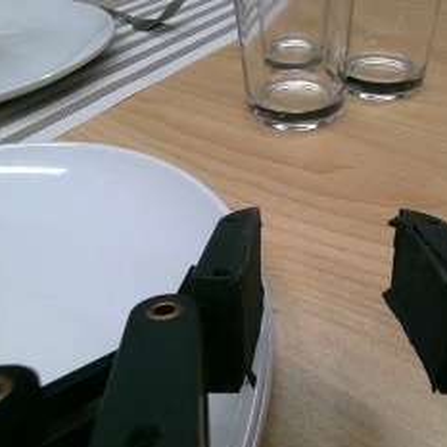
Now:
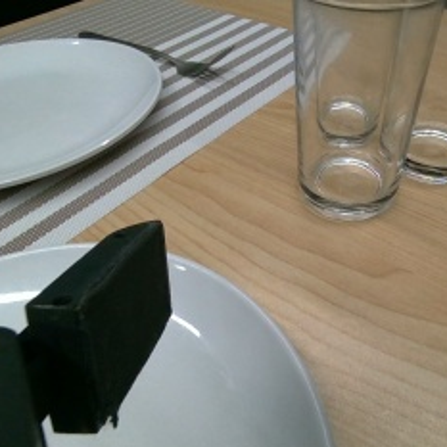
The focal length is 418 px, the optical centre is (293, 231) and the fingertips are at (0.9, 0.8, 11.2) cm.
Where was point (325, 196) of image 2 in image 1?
[271, 108]
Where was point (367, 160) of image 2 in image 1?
[313, 81]
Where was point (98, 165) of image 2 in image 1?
[48, 102]
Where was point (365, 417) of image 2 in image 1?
[304, 279]
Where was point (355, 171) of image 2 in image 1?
[302, 91]
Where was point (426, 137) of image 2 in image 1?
[373, 63]
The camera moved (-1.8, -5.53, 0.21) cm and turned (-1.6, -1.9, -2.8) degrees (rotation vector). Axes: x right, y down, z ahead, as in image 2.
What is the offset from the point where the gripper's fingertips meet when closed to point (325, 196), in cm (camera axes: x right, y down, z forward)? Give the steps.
In image 1: (271, 108)
Lens distortion: small
Without the rotation = (271, 108) rotated by (1.6, 1.9, 2.8) degrees = (291, 95)
Shift in y = 95 - 196 = -101 px
Pixels from centre = 95 - 231 = -136 px
Depth = (focal length * move down - pixels from centre * move ahead) / shift = (418 * (-5.53) - (-136) * 0.21) / (-101) = (-2311.54 - (-28.56)) / (-101) = -2282.98 / (-101) = 22.6 cm
Right of the camera = (x - centre x) * depth / focal length = (325 - 293) * 22.6 / 418 = 1.7 cm
Down from the camera = (y - centre y) * depth / focal length = (196 - 231) * 22.6 / 418 = -1.9 cm
Offset = (right, down, depth) - fingertips = (1.7, -1.9, 22.6) - (0.9, 0.8, 11.2) = (0.8, -2.7, 11.4) cm
Between the fingers? no
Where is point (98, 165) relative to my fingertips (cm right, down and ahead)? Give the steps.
In image 1: (48, 102)
Lens distortion: small
Without the rotation = (48, 102) rotated by (1.6, 1.9, 2.8) degrees = (71, 80)
Shift in y = 80 - 165 = -85 px
Pixels from centre = 80 - 231 = -151 px
Depth = (focal length * move down - pixels from centre * move ahead) / shift = (418 * (-5.53) - (-151) * 0.21) / (-85) = (-2311.54 - (-31.71)) / (-85) = -2279.83 / (-85) = 26.8 cm
Right of the camera = (x - centre x) * depth / focal length = (98 - 293) * 26.8 / 418 = -12.5 cm
Down from the camera = (y - centre y) * depth / focal length = (165 - 231) * 26.8 / 418 = -4.2 cm
Offset = (right, down, depth) - fingertips = (-12.5, -4.2, 26.8) - (0.9, 0.8, 11.2) = (-13.4, -5.0, 15.6) cm
Between the fingers? no
